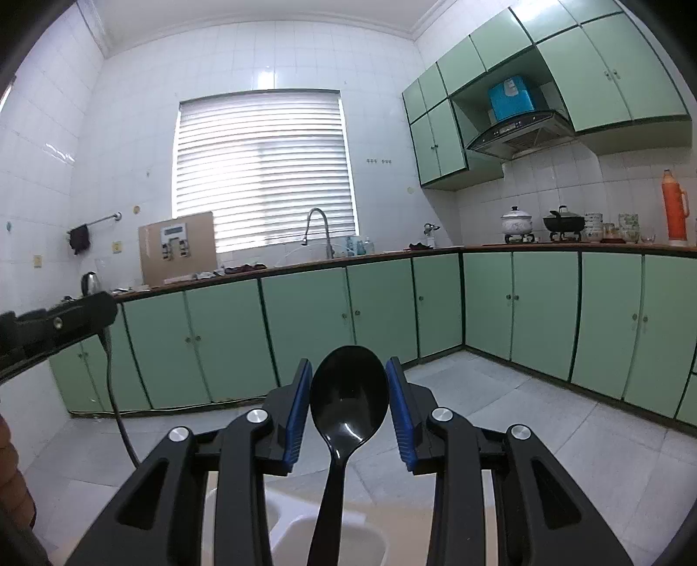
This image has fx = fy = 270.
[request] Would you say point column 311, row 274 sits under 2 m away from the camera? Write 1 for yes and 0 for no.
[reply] 1
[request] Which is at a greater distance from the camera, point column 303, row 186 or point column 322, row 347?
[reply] point column 303, row 186
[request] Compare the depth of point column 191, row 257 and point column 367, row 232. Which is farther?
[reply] point column 367, row 232
